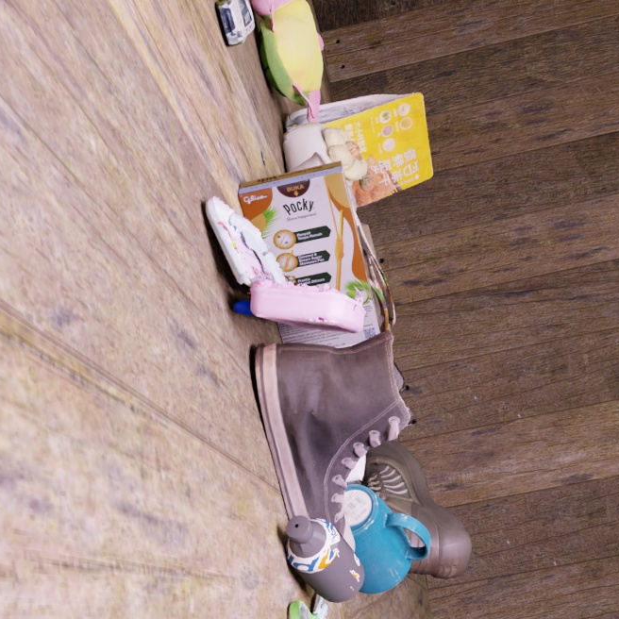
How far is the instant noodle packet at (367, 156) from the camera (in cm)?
139.4
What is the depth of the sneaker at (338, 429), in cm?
76.0
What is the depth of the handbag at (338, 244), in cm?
98.9
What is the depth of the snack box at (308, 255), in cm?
87.0
